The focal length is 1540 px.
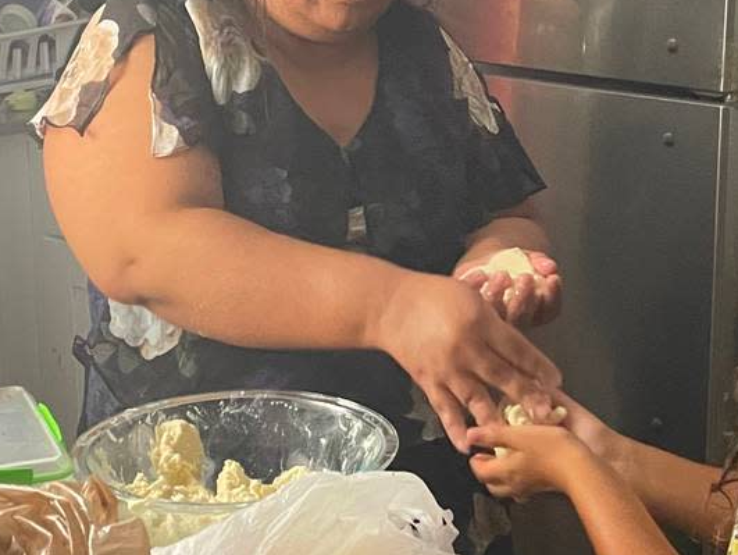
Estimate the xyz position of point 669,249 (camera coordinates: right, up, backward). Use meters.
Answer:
(0.31, 0.03, -1.59)

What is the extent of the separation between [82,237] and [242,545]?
728mm

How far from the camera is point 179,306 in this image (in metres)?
1.37

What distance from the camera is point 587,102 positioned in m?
1.63

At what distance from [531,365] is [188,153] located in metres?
0.42

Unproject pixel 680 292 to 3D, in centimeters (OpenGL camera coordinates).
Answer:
(32, -2, -160)

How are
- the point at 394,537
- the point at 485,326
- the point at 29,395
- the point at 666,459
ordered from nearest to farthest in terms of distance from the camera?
1. the point at 394,537
2. the point at 29,395
3. the point at 666,459
4. the point at 485,326

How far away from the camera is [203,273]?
1.37m

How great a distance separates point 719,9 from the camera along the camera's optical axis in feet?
4.89

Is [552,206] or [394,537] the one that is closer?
[394,537]

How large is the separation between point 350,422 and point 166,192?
0.32 meters

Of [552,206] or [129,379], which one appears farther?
[552,206]

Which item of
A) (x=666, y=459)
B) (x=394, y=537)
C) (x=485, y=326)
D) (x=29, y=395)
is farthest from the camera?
(x=485, y=326)

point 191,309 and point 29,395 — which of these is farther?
point 191,309

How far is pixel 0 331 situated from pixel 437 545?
148cm

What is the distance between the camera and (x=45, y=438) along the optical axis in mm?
914

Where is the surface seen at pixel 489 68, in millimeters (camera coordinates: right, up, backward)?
(136, 234, -1711)

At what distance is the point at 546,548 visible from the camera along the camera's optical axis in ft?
5.64

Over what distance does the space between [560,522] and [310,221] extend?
0.52m

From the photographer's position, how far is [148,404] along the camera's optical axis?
1.16 meters

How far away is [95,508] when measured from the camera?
29.3 inches

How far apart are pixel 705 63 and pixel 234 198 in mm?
499

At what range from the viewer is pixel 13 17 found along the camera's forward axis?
233cm
